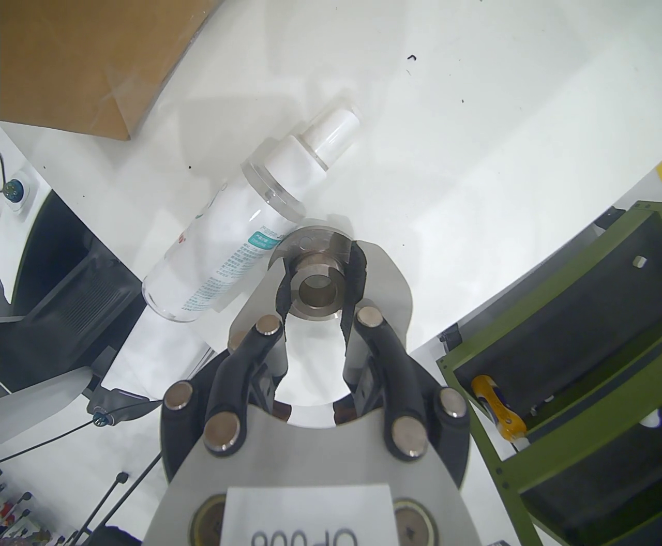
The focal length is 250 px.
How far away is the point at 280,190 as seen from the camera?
12.0 cm

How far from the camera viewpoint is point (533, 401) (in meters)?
0.684

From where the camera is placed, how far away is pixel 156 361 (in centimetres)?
53.9

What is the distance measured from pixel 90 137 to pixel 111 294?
1.884 feet

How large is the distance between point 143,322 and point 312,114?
1.822ft

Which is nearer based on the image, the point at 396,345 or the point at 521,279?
the point at 396,345

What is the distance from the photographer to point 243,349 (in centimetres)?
7.8

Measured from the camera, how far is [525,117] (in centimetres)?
11.5

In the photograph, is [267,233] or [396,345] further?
[267,233]

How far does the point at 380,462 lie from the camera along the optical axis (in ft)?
0.174

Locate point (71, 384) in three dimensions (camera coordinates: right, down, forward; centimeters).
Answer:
(-55.3, 26.7, 51.9)

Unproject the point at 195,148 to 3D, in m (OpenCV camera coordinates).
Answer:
(-0.073, -0.068, 0.144)

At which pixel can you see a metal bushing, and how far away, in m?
(315,296), 0.126 m

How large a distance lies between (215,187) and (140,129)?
0.192ft

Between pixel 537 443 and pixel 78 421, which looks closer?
pixel 537 443

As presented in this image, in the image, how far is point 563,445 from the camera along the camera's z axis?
36.9 cm

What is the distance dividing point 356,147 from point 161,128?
115mm

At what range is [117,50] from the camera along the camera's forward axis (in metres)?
0.102

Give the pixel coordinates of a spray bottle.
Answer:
(228, 257)
